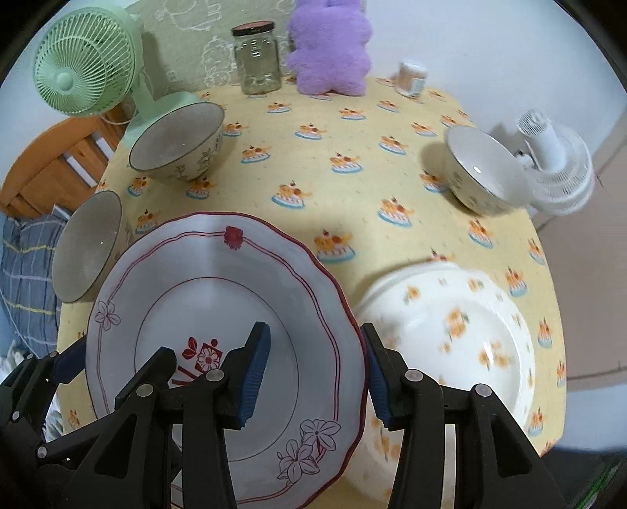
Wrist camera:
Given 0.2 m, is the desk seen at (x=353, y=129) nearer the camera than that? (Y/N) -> N.
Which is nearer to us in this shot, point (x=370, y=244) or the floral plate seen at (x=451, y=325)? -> The floral plate seen at (x=451, y=325).
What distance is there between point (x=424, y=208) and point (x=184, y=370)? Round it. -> 0.27 m.
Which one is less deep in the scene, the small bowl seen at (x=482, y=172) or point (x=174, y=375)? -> Point (x=174, y=375).
